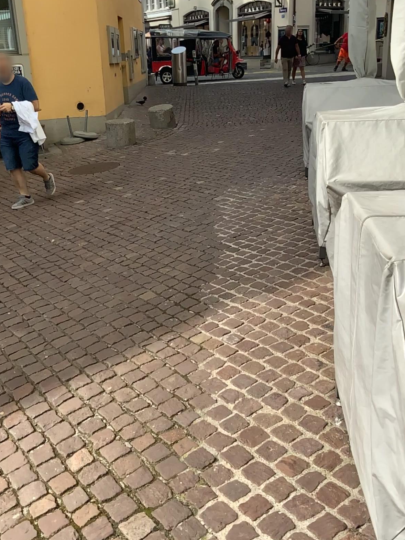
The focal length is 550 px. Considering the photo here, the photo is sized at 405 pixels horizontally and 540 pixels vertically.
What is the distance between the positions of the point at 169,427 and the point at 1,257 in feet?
9.83

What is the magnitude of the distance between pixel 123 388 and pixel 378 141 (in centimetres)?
212

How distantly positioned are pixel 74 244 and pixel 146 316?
1769 millimetres

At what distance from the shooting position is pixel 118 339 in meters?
3.06

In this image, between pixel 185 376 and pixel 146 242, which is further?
pixel 146 242

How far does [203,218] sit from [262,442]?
3033mm

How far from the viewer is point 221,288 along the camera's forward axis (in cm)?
352

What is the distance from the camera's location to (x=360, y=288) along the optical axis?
167 centimetres

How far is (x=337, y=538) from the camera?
168 cm

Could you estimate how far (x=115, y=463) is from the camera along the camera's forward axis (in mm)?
2113

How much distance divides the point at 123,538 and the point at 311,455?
2.36 feet

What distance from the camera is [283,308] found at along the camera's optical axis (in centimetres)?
314

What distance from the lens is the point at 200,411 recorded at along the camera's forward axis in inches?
92.8

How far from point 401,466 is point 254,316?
189 centimetres

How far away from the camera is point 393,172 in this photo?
3.23 m

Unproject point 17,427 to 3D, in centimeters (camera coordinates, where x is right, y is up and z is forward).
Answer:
(-80, -68, 240)

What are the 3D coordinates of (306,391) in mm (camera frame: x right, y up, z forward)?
(449, -525, 2393)

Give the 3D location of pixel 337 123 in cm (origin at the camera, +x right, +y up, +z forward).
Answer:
(85, 93, 344)

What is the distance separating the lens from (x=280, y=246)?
4094 millimetres
